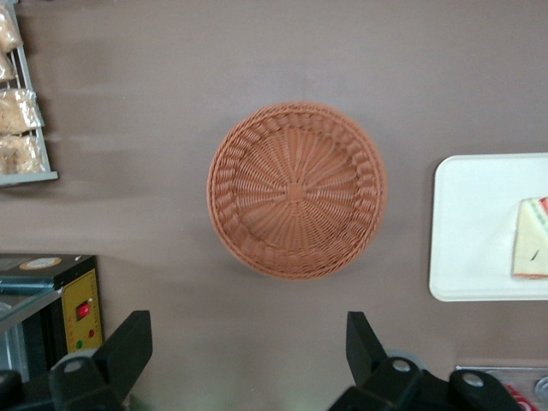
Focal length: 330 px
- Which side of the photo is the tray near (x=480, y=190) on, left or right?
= right
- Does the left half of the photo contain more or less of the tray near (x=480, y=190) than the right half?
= less
